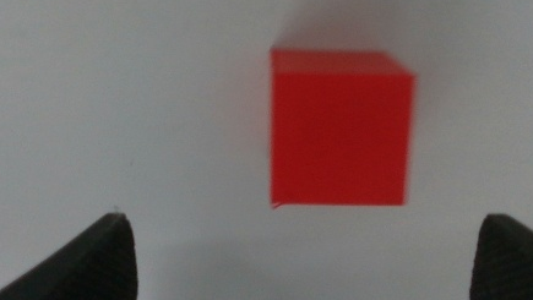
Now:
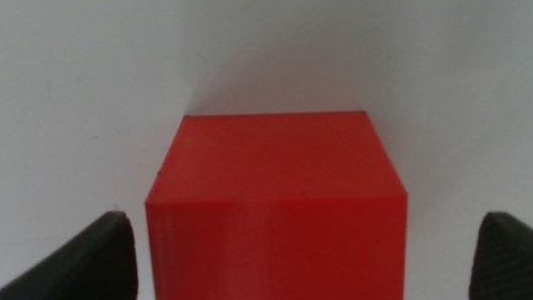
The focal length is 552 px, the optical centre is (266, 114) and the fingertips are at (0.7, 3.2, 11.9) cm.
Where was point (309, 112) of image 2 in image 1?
[349, 49]
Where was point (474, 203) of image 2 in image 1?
[456, 111]
